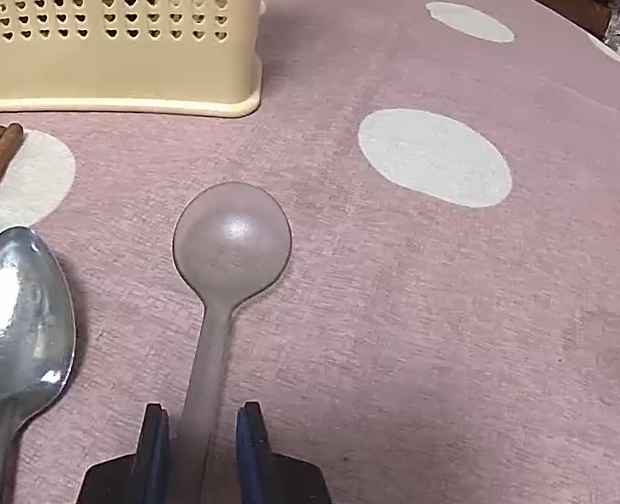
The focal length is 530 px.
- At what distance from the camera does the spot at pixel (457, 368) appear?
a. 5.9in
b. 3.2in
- a
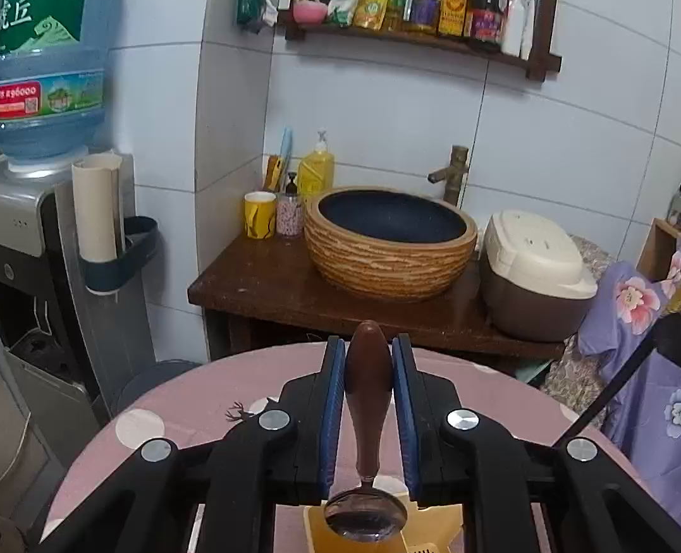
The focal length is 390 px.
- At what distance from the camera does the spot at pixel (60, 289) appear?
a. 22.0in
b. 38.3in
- a
